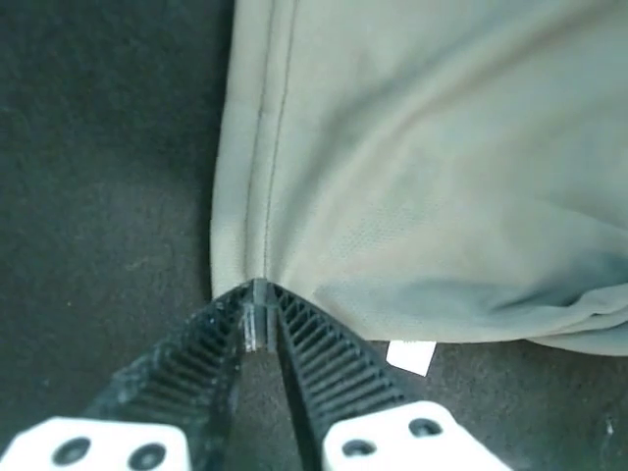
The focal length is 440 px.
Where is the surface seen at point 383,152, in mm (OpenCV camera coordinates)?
(24, -28, 152)

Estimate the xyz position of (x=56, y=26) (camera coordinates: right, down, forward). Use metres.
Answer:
(-0.106, -0.085, 0.182)

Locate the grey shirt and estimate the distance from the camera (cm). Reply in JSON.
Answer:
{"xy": [422, 166], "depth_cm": 15.3}

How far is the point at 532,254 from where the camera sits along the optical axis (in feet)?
0.510

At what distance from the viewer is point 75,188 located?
0.185 metres

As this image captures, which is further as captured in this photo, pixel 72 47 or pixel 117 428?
pixel 72 47

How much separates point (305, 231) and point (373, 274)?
0.098ft

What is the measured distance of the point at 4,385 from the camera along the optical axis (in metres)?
0.192

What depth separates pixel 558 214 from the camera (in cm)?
15.4

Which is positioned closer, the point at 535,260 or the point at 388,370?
the point at 388,370

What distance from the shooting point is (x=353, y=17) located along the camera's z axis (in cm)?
15.3

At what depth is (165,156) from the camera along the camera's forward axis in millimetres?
181

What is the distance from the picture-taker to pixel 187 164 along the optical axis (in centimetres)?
18.0

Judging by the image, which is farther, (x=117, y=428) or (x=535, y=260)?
(x=535, y=260)

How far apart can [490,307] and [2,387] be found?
205mm

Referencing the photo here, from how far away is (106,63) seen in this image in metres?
0.181

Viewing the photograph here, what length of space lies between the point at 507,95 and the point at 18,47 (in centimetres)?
19.5

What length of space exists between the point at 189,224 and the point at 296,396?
109mm
